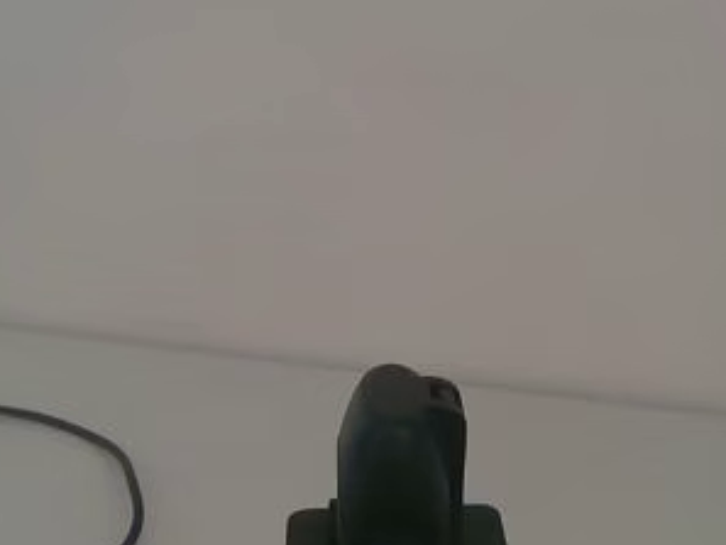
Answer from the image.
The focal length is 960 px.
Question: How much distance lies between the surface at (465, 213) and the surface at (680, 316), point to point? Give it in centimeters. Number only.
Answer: 13.6

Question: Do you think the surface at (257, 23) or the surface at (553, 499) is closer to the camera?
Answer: surface at (553, 499)

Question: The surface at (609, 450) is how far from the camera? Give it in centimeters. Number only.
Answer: 47.0

